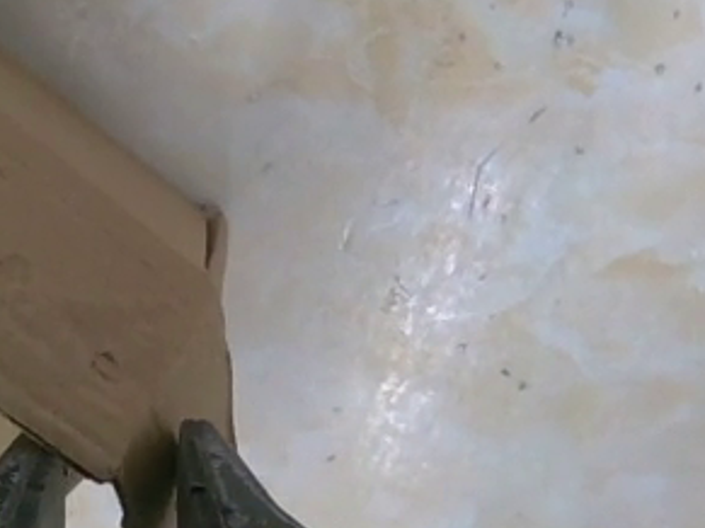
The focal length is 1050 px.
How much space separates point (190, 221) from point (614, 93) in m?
0.105

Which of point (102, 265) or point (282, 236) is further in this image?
point (282, 236)

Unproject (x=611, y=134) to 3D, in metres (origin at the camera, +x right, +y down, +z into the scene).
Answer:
(0.060, -0.031, 0.266)

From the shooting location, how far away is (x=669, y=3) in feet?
0.861

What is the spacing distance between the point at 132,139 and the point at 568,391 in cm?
12.5

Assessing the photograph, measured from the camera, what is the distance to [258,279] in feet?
0.855

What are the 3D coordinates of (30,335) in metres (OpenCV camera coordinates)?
(-0.045, 0.010, 0.142)

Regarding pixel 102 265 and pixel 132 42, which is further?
pixel 132 42

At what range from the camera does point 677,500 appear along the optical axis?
284mm

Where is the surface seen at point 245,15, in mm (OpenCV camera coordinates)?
(-26, -59, 250)

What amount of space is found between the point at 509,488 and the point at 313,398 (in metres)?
0.056

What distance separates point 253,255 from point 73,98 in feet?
0.191

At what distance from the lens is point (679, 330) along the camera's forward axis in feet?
0.907

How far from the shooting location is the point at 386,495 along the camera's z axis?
0.274 meters

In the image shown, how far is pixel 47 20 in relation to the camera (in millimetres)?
244

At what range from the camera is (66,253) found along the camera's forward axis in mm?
149

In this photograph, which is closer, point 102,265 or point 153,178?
point 102,265

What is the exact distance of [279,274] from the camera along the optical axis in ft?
0.857

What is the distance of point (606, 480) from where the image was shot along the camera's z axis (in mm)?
281

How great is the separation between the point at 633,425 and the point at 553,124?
7.8 cm
